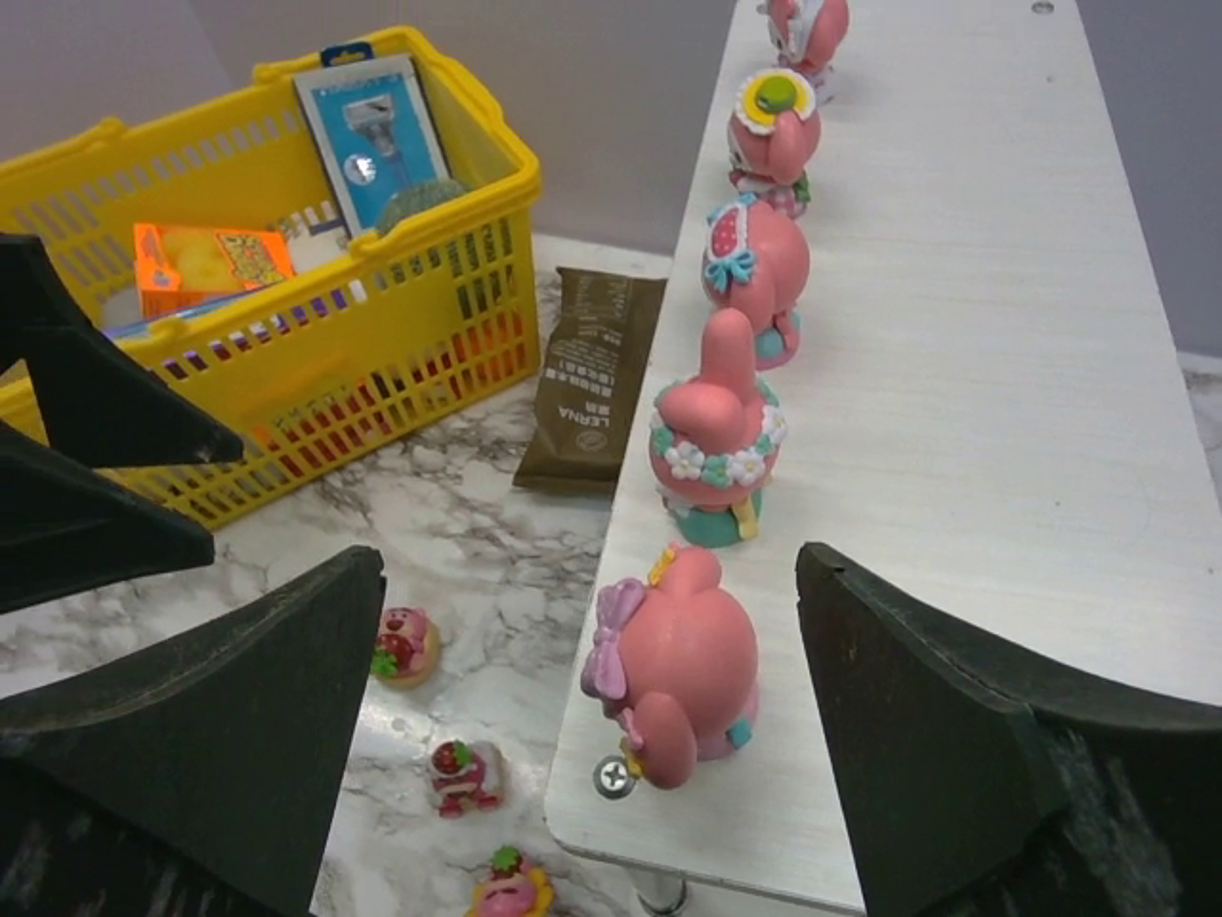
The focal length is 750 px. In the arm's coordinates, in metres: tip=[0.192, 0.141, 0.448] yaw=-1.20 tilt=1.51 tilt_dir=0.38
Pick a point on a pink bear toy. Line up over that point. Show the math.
Pink bear toy: at (673, 663)
Going straight down, the gripper lands at: (607, 645)
Offset right in the image: about 0.016 m
Offset up in the image: about -0.006 m
Image right, in the arm's axes = (cos(yaw), sin(yaw)) = (cos(-1.20), sin(-1.20)) = (0.362, -0.932)
Image up, in the arm's axes = (-sin(yaw), cos(yaw)) = (0.932, 0.362)
Move = offset right * image right + offset up * image up = 0.016 * (0.362, -0.932) + (-0.006) * (0.932, 0.362) = (0.000, -0.017) m
Target = tip + move = (0.192, 0.141) + (0.000, -0.017) = (0.192, 0.124) m
Distance to move = sqrt(0.000^2 + (-0.017)^2) = 0.017 m
Already lined up (within 0.02 m)? 0.017 < 0.02, so yes
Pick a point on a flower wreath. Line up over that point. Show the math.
Flower wreath: at (732, 469)
Going straight down, the gripper lands at: (607, 645)
Offset right in the image: about 0.035 m
Offset up in the image: about 0.053 m
Image right, in the arm's axes = (cos(yaw), sin(yaw)) = (cos(-1.20), sin(-1.20)) = (0.362, -0.932)
Image up, in the arm's axes = (-sin(yaw), cos(yaw)) = (0.932, 0.362)
Move = offset right * image right + offset up * image up = 0.035 * (0.362, -0.932) + 0.053 * (0.932, 0.362) = (0.062, -0.013) m
Target = tip + move = (0.192, 0.141) + (0.062, -0.013) = (0.254, 0.128) m
Distance to move = sqrt(0.062^2 + (-0.013)^2) = 0.063 m
Already lined up (within 0.02 m)? 0.063 >= 0.02, so no
